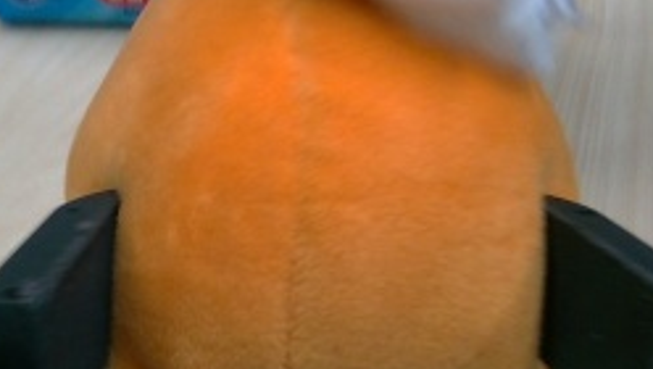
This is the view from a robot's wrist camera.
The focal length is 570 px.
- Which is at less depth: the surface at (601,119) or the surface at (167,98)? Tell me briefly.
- the surface at (167,98)
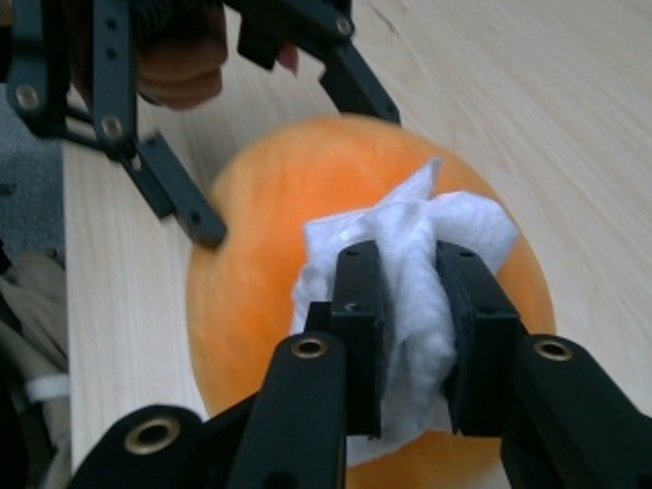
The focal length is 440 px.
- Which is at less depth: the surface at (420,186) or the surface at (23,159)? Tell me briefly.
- the surface at (420,186)
